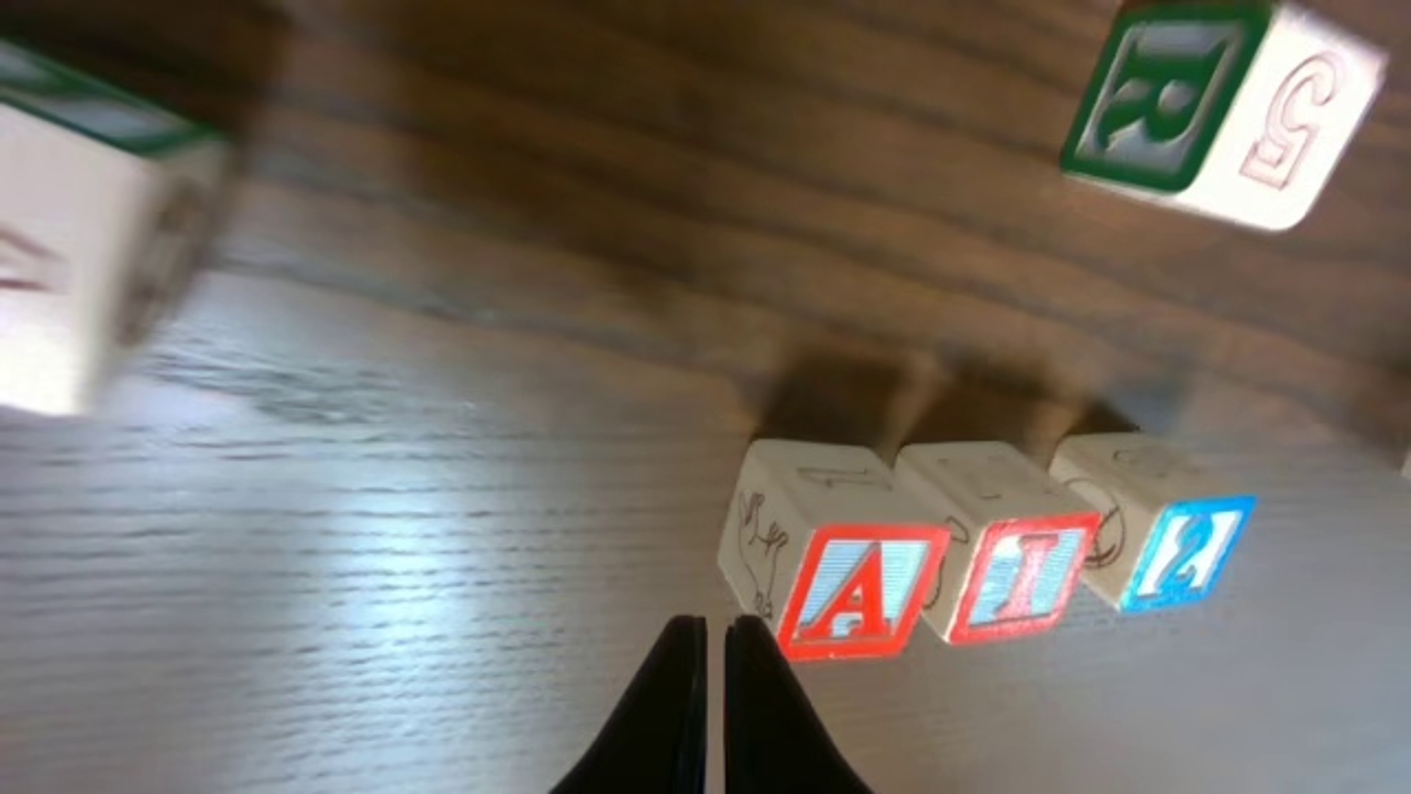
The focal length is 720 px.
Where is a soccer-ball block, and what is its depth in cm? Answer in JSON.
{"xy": [1173, 510], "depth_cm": 14.8}
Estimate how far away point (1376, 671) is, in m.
0.297
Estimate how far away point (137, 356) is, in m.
0.102
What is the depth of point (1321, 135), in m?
0.117
